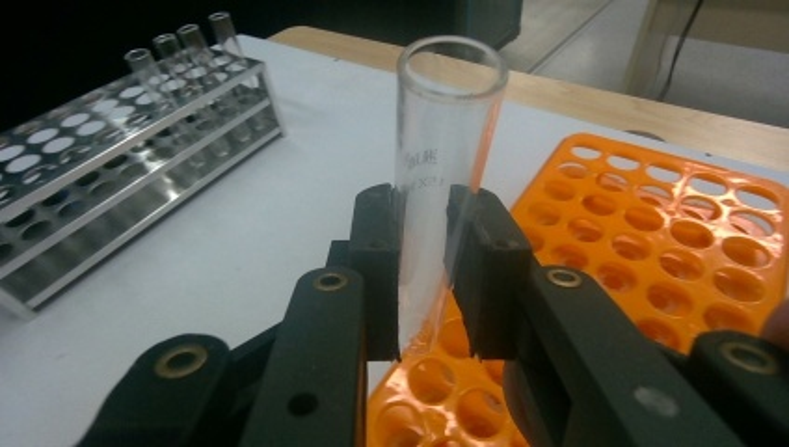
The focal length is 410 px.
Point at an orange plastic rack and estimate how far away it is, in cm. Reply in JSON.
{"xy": [667, 224], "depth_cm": 20.8}
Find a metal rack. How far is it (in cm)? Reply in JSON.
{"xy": [97, 138], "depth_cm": 27.7}
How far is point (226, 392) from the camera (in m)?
0.058
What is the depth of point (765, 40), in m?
1.113
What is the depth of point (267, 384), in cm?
5.1
